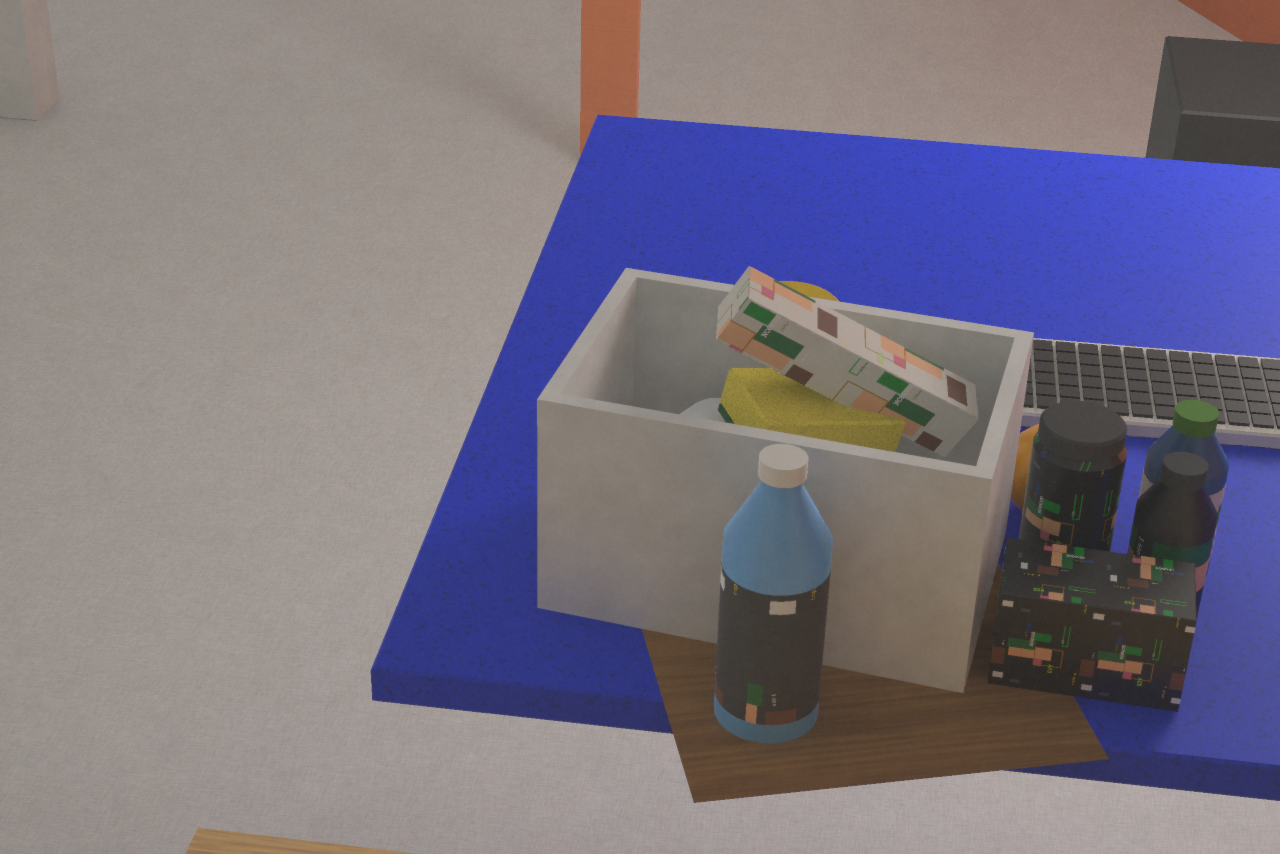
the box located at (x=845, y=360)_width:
0.05 metres
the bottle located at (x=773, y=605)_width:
0.07 metres
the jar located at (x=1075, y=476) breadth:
0.06 metres
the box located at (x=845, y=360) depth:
1.40 metres
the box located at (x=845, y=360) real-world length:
0.19 metres
